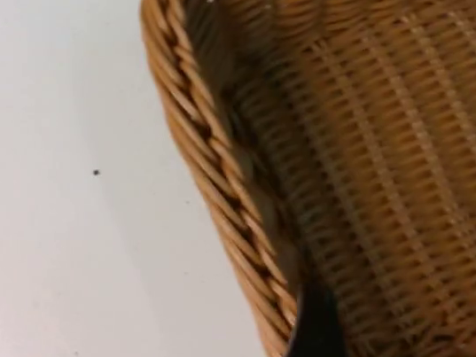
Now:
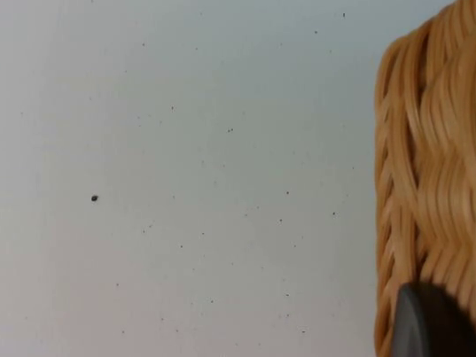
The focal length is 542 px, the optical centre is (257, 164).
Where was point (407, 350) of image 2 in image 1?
on the gripper
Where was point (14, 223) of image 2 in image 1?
[23, 206]
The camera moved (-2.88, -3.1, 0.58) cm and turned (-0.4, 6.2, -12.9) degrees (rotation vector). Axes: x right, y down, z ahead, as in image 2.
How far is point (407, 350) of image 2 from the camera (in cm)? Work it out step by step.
Match in image 1: it moves with the camera, so can't triangulate
Estimated depth ≈ 10.6 cm
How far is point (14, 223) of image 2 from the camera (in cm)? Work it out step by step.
Match in image 1: (23, 206)
Lens distortion: small
Corrected for the turn = (23, 206) rotated by (0.4, -6.2, 12.9) degrees = (-53, 141)
Parallax in y = 141 − 223 = -82 px
Pixels from centre = 141 − 164 = -23 px
Depth = (focal length × move down − pixels from centre × move ahead) / parallax = (542 × (-3.1) − (-23) × 0.58) / (-82) = (-1680.2 − (-13.34)) / (-82) = -1666.86 / (-82) = 20.3 cm
